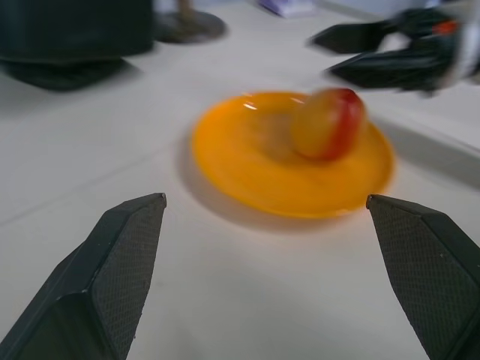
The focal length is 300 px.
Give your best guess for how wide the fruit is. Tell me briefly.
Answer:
Roughly 7.3 centimetres.
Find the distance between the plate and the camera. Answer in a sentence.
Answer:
It's about 29.0 centimetres away.
